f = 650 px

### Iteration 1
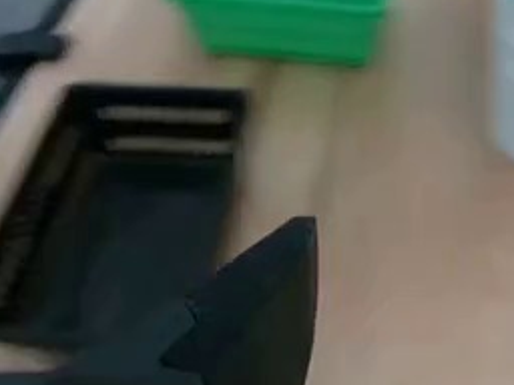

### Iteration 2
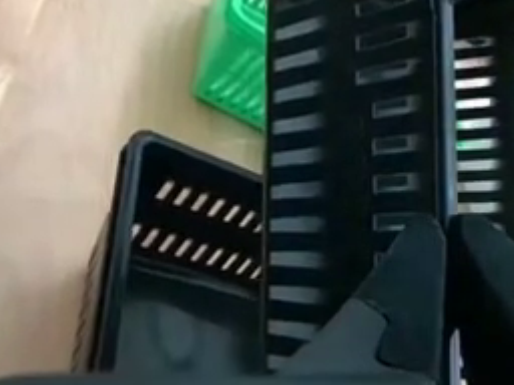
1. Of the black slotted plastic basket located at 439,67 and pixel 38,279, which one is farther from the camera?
pixel 38,279
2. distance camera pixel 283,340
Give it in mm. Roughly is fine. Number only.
137
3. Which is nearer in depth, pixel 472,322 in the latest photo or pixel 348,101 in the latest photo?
pixel 472,322 in the latest photo
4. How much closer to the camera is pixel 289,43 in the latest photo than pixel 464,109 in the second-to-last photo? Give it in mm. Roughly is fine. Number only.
270
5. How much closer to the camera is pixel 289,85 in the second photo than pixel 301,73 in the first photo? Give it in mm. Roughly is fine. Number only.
313
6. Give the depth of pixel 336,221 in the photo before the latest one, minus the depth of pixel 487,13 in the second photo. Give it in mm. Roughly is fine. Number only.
182
